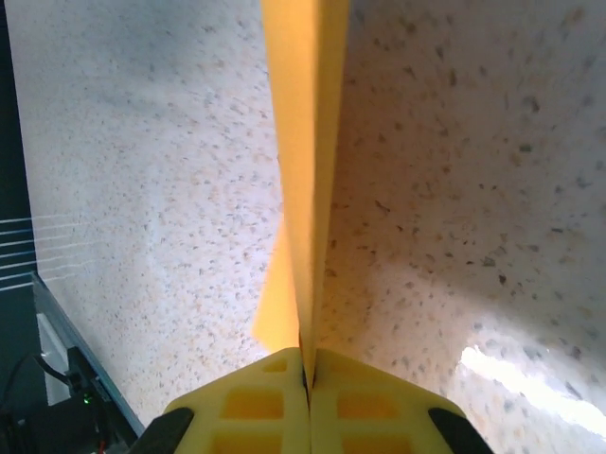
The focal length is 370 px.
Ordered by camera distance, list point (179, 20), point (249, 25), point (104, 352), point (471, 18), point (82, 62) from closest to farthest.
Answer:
point (471, 18)
point (249, 25)
point (179, 20)
point (82, 62)
point (104, 352)

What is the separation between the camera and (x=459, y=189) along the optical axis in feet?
0.35

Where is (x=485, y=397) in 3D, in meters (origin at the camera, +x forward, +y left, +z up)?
(0.110, -0.054, -0.050)

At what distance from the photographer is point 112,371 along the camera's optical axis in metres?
0.37

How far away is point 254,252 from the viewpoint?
178mm

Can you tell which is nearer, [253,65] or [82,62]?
[253,65]

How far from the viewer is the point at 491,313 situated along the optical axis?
0.10m

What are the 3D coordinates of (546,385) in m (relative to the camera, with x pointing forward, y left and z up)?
(0.098, -0.065, -0.041)

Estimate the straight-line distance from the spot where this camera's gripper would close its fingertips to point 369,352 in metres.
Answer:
0.05

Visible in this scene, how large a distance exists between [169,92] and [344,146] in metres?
0.13

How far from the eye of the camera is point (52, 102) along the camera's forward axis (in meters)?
0.37

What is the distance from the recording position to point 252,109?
16.3 cm

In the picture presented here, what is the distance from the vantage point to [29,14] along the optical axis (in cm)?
38.1

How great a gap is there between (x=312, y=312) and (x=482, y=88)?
0.07 m

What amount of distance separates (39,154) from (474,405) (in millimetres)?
524

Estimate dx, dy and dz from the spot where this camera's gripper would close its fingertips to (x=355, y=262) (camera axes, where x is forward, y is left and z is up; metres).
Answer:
(0.043, -0.017, 0.023)

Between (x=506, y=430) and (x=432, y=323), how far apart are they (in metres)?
0.04

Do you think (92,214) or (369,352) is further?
(92,214)

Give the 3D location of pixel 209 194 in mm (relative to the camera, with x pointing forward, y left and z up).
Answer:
(197, 50, 19)

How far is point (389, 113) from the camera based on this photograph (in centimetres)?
11.8

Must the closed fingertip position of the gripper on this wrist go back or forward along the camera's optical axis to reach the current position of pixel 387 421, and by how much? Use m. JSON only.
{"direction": "back", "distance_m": 0.034}

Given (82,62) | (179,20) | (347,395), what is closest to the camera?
(347,395)

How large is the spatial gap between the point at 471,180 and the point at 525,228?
0.02 meters

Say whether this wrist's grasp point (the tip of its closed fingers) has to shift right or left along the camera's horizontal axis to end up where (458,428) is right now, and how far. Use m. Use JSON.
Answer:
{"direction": "right", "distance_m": 0.022}

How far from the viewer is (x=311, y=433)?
0.06 m

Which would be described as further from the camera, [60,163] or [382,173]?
[60,163]

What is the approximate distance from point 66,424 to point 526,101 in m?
0.46
